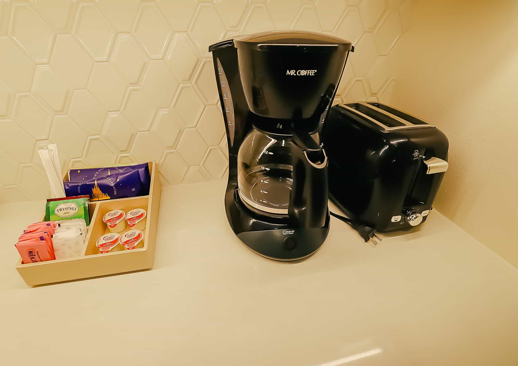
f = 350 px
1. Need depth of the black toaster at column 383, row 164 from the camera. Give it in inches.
~20.8 inches
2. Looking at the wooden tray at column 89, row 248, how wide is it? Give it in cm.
~22.0 centimetres
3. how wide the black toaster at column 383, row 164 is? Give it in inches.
~7.9 inches
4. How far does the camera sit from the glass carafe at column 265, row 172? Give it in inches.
~23.9 inches
